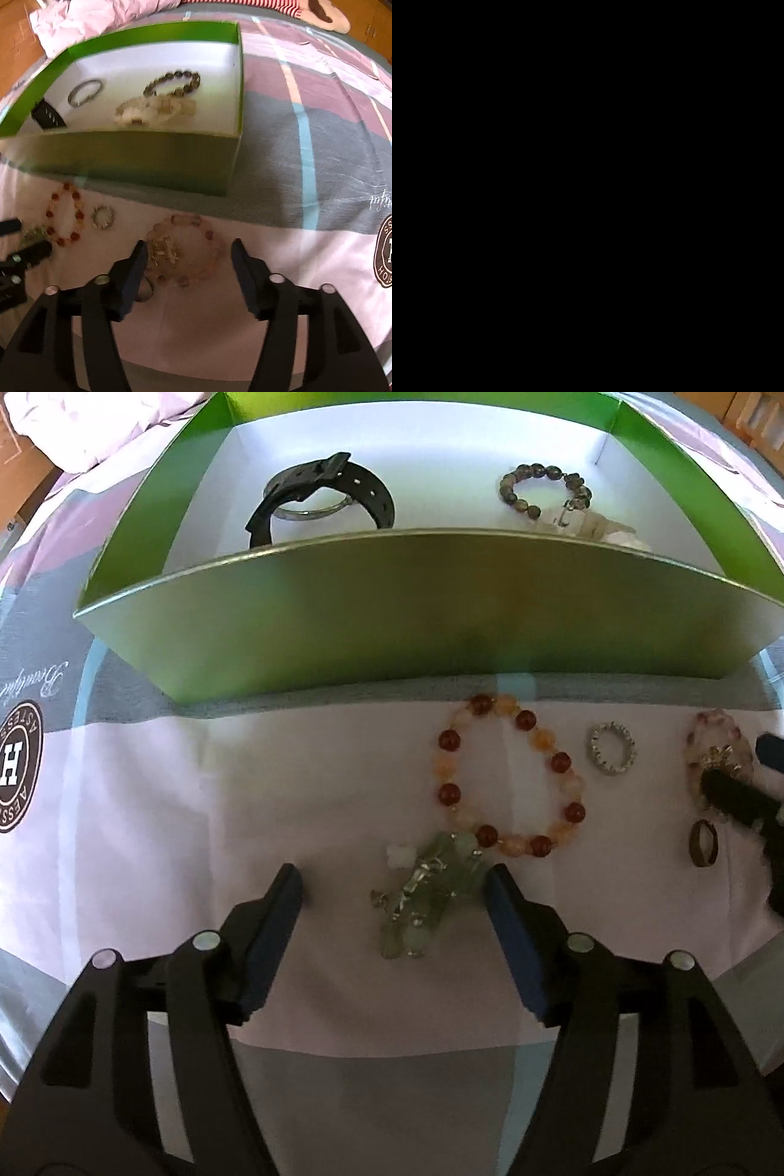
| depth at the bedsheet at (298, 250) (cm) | 12.7 |
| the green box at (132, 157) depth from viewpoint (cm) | 11.0 |
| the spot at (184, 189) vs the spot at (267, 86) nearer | spot at (184, 189) |
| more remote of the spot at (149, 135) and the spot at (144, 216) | spot at (144, 216) |
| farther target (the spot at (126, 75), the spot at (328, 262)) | spot at (126, 75) |
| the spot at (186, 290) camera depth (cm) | 12.2 |
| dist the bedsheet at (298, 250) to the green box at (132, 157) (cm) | 14.0 |
